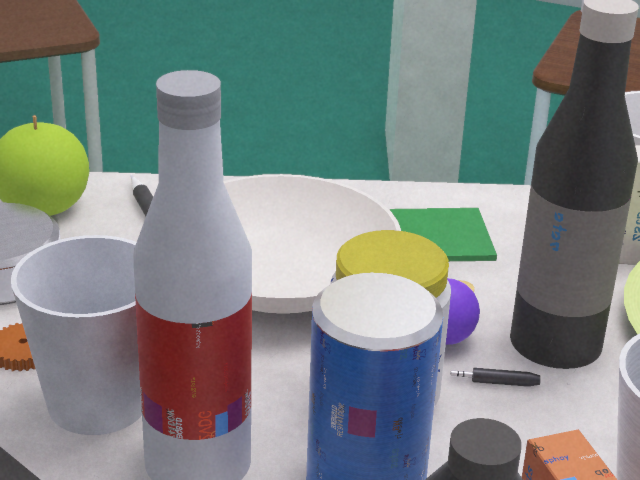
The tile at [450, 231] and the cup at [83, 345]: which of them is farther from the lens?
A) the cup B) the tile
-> B
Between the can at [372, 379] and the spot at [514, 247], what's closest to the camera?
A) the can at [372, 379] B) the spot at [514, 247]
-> A
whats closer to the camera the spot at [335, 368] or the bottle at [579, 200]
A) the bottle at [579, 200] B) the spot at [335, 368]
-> B
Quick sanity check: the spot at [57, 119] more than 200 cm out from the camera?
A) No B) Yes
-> B
